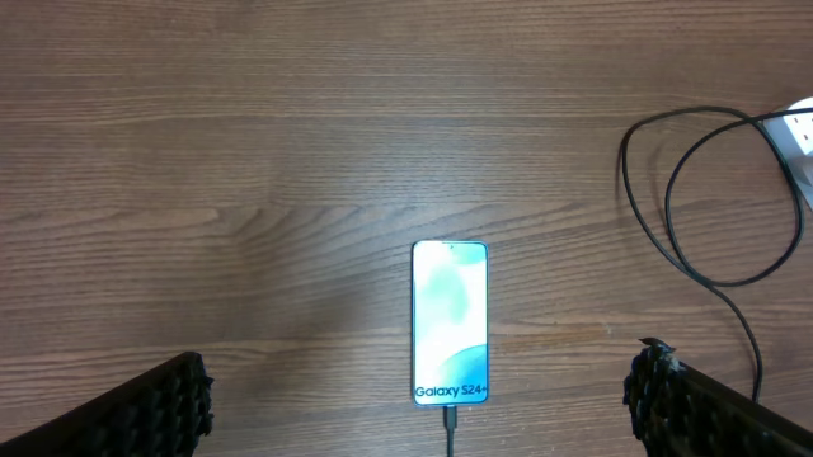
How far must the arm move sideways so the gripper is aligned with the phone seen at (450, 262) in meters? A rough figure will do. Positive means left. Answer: -0.04
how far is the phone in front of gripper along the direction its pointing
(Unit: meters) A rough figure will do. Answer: 0.28
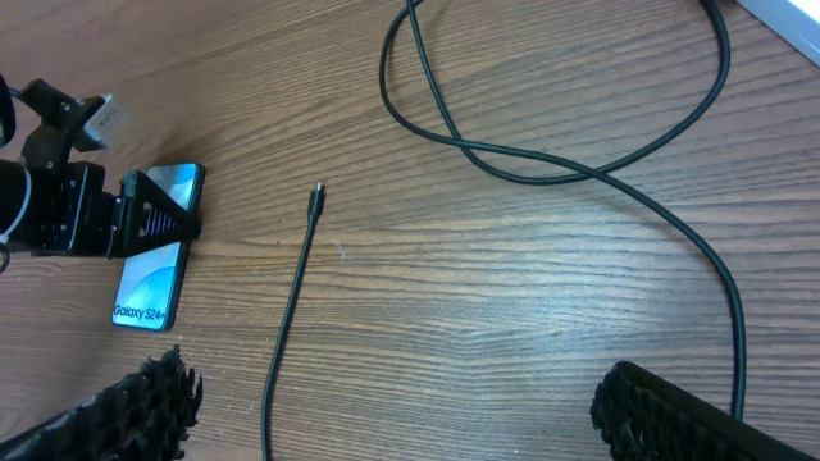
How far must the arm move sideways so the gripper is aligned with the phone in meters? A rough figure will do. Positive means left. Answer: 0.23
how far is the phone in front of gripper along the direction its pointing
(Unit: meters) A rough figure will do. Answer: 0.25
